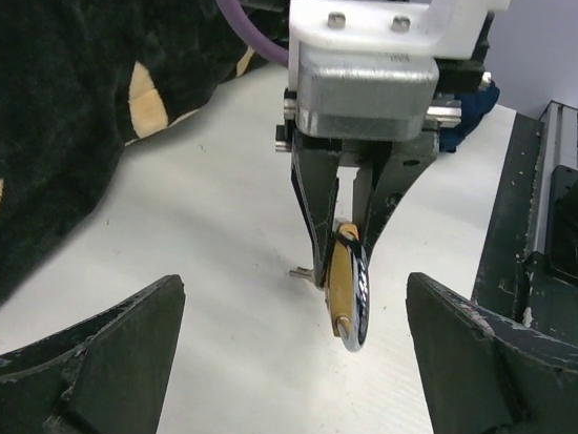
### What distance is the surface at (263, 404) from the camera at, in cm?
26.3

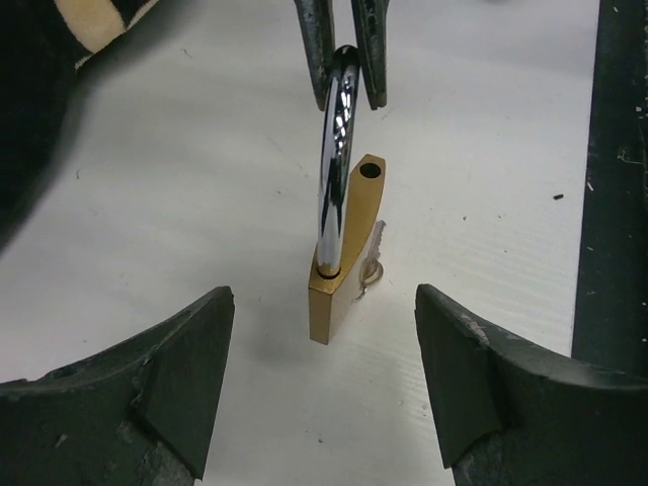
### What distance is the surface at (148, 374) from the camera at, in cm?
7.7

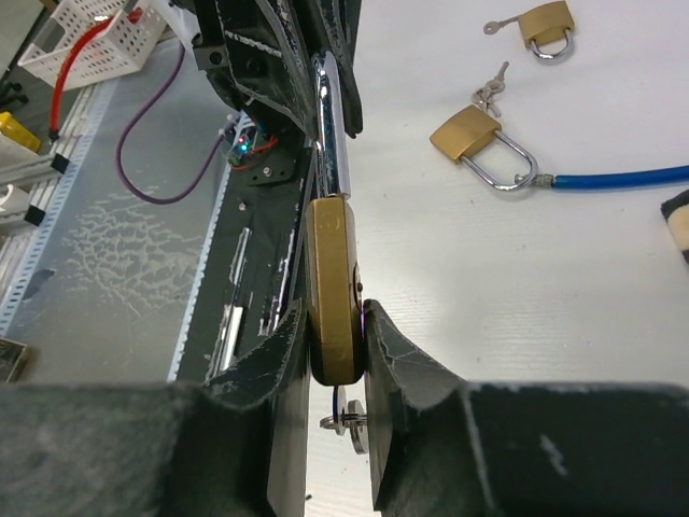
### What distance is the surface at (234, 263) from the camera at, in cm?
48.2

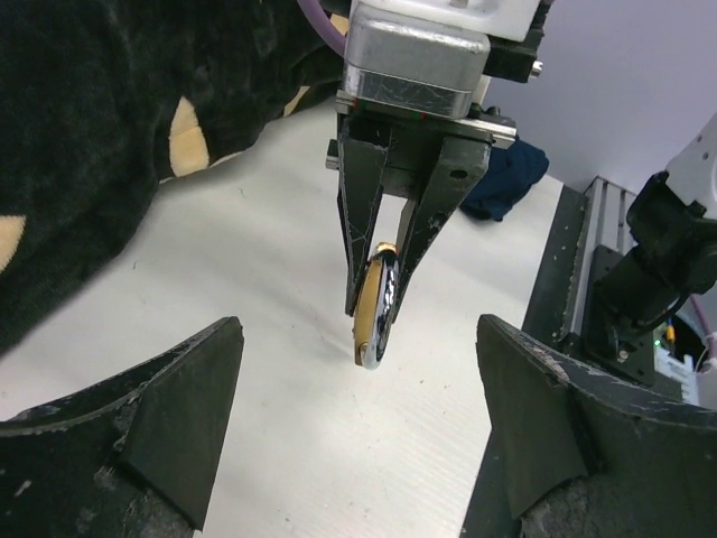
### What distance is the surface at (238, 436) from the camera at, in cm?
28.0

